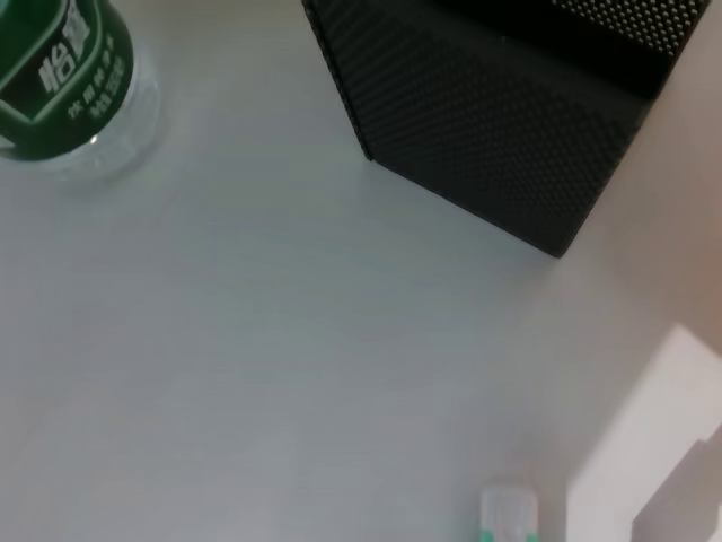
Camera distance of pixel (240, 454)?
It's roughly 21.0 cm from the lens.
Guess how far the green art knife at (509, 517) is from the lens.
Roughly 19.2 cm.
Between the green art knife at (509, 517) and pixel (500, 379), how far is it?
About 3.8 cm, straight-line.
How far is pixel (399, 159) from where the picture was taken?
Depth: 20.5 cm.
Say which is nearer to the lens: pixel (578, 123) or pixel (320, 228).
Pixel (578, 123) is nearer.
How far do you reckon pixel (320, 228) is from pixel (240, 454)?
They're about 7.5 cm apart.
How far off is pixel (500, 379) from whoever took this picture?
Its depth is about 20.4 cm.
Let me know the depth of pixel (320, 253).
Roughly 22.0 cm.
